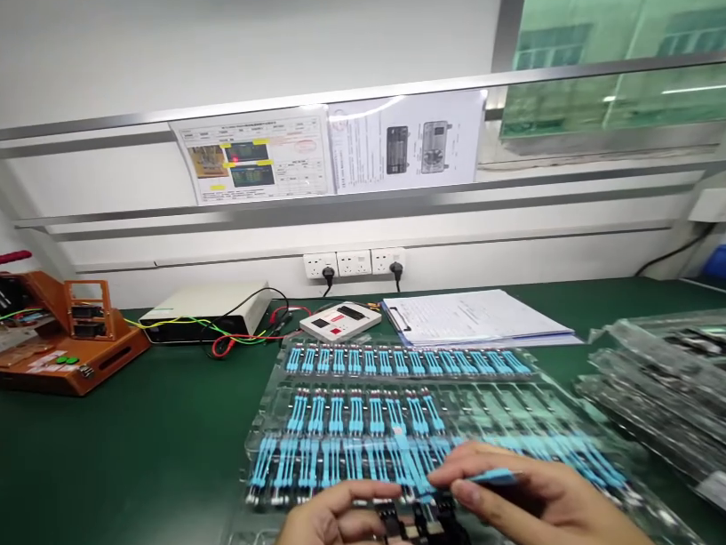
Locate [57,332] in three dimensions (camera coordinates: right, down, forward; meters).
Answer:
(-0.644, 0.166, 0.488)

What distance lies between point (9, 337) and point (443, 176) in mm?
913

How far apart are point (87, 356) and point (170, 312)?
0.160 metres

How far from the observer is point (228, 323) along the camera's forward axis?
0.502 m

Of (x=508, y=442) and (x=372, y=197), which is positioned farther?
(x=372, y=197)

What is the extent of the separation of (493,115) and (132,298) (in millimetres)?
1349

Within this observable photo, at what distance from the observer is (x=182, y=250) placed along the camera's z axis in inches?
29.73

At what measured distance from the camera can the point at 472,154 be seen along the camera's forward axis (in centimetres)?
60.0

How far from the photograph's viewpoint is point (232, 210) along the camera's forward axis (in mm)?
643

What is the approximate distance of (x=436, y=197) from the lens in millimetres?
729

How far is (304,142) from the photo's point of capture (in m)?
0.539

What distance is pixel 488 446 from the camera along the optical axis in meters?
0.229

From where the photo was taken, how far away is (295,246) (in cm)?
75.8

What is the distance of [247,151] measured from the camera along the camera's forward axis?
538mm

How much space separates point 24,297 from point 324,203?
642 mm

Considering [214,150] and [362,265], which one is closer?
[214,150]

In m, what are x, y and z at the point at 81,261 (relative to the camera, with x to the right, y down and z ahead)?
(-0.813, -0.044, 0.689)

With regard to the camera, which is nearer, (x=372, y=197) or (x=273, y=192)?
(x=273, y=192)

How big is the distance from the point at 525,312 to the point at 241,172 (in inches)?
28.24

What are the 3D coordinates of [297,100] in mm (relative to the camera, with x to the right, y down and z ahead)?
(-120, -410, 503)

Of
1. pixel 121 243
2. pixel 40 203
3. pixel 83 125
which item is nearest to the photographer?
pixel 83 125

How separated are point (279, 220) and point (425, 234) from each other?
403mm

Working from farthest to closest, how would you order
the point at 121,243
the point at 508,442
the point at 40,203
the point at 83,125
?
the point at 121,243, the point at 40,203, the point at 83,125, the point at 508,442
